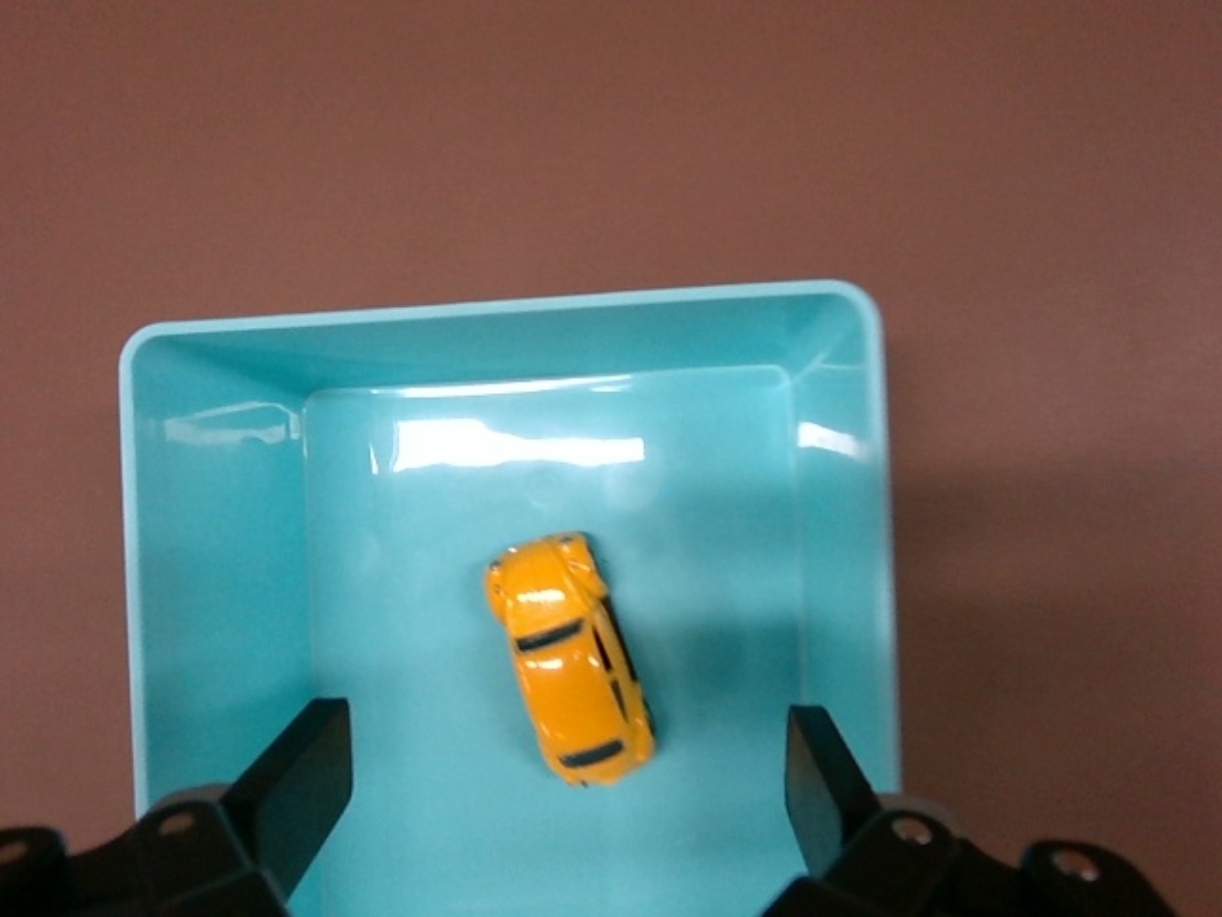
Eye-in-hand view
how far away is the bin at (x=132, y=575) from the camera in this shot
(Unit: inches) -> Roughly 9.5 in.
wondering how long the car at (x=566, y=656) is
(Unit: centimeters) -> Maybe 10.2 cm.
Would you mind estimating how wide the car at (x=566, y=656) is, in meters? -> 0.044 m
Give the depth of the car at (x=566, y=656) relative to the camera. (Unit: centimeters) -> Roughly 28.8 cm.
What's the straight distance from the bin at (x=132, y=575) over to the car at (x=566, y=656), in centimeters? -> I get 15.2 cm.
